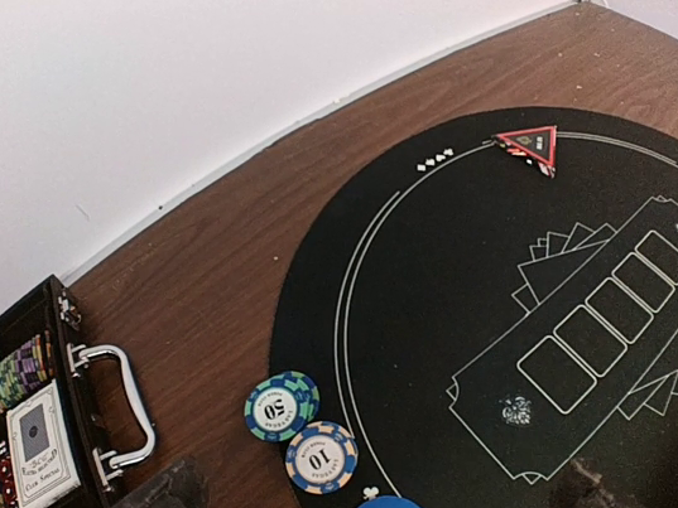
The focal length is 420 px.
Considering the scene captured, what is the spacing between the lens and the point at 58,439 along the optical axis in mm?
237

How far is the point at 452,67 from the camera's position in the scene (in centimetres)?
47.3

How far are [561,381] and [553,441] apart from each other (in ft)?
0.130

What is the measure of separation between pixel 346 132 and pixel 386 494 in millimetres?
331

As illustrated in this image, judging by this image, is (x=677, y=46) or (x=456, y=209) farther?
(x=677, y=46)

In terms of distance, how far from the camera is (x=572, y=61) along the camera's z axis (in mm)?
455

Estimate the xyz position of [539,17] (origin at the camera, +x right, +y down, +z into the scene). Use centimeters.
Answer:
(31.0, -38.2, 55.2)

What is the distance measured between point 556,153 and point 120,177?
414 mm

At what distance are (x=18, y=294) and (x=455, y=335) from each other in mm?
424

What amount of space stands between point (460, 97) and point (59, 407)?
18.58 inches

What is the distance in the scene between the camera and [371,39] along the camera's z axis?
44.9 centimetres

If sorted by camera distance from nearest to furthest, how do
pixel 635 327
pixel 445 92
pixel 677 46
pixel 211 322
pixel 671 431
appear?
pixel 671 431 < pixel 635 327 < pixel 211 322 < pixel 445 92 < pixel 677 46

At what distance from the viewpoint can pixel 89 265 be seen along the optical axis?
15.03 inches

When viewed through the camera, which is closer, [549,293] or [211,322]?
[549,293]

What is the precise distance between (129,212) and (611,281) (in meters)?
0.441

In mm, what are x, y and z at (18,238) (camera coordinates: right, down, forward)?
(-311, -18, 334)

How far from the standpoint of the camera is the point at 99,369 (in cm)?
30.0

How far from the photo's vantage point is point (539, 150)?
34.0 centimetres

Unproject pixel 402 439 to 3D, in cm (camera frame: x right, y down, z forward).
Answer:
(3.6, 10.8, 22.9)

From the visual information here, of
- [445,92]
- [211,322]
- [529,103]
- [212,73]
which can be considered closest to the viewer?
[211,322]

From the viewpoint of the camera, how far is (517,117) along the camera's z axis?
0.389 m

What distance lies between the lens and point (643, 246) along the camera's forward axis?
273 mm

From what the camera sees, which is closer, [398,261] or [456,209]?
[398,261]
